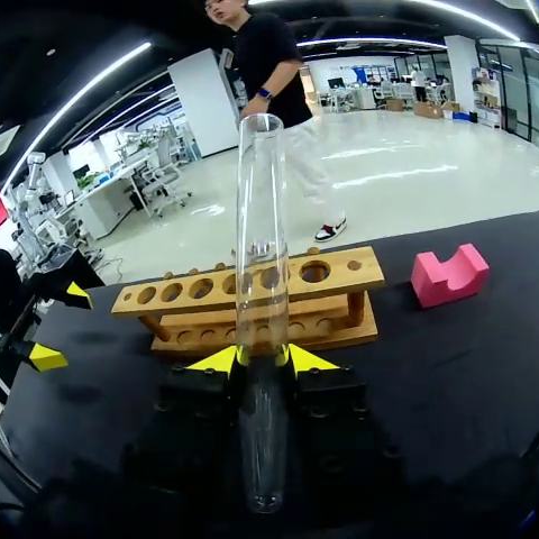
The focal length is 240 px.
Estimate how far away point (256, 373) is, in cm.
9.7
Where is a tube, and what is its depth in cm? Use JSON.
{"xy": [267, 438], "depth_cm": 8.3}
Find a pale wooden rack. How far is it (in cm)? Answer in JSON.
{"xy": [188, 311], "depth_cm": 17.6}
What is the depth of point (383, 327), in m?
0.201
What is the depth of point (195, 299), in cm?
18.4
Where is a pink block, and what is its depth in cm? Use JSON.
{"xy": [455, 280], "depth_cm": 18.7}
